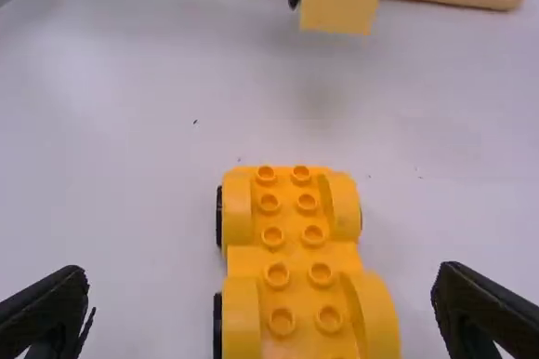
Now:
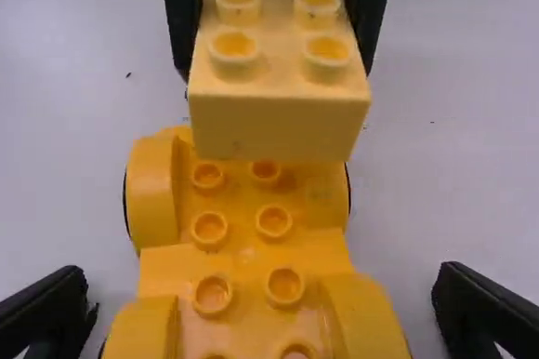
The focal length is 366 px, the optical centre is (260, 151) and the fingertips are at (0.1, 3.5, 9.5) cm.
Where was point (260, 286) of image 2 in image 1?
[306, 273]
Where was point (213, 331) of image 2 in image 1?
[279, 297]
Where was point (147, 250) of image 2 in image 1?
[233, 248]
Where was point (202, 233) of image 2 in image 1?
[267, 239]
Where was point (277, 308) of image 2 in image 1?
[316, 287]
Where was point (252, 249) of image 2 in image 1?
[299, 251]
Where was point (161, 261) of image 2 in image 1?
[242, 255]
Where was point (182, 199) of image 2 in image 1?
[254, 216]
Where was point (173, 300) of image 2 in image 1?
[255, 276]
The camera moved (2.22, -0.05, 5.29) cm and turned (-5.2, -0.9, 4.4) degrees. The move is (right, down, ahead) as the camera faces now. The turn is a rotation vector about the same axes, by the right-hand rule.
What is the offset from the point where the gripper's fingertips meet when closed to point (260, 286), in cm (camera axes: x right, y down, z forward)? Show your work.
Same point in image 1: (306, 273)
Lens distortion: small
With the camera's turn undone = (306, 273) rotated by (5.2, 0.9, -4.4) degrees = (318, 233)
Parallax in x = 318 - 260 = 58 px
Pixels from centre = 318 - 260 = 58 px
Depth = (focal length * move right - pixels from centre * move ahead) / parallax = (366 * 2.22 - 58 * 5.29) / 58 = (812.52 - 306.82) / 58 = 505.7 / 58 = 8.7 cm
Right of the camera = (x - centre x) * depth / focal length = (260 - 260) * 8.7 / 366 = 0.0 cm
Down from the camera = (y - centre y) * depth / focal length = (286 - 151) * 8.7 / 366 = 3.2 cm
From the fingertips = (right, down, depth) - fingertips = (0.0, 3.2, 8.7) - (0.1, 3.5, 9.5) = (-0.1, -0.3, -0.8) cm
Between the fingers? yes
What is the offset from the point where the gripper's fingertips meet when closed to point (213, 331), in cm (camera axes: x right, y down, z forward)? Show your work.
Same point in image 1: (279, 297)
Lens distortion: small
With the camera's turn undone = (279, 297) rotated by (5.2, 0.9, -4.4) degrees = (294, 258)
Parallax in x = 294 - 213 = 81 px
Pixels from centre = 294 - 260 = 34 px
Depth = (focal length * move right - pixels from centre * move ahead) / parallax = (366 * 2.22 - 34 * 5.29) / 81 = (812.52 - 179.86) / 81 = 632.66 / 81 = 7.8 cm
Right of the camera = (x - centre x) * depth / focal length = (213 - 260) * 7.8 / 366 = -1.0 cm
Down from the camera = (y - centre y) * depth / focal length = (331 - 151) * 7.8 / 366 = 3.8 cm
From the fingertips = (right, down, depth) - fingertips = (-1.0, 3.8, 7.8) - (0.1, 3.5, 9.5) = (-1.1, 0.3, -1.7) cm
Between the fingers? yes
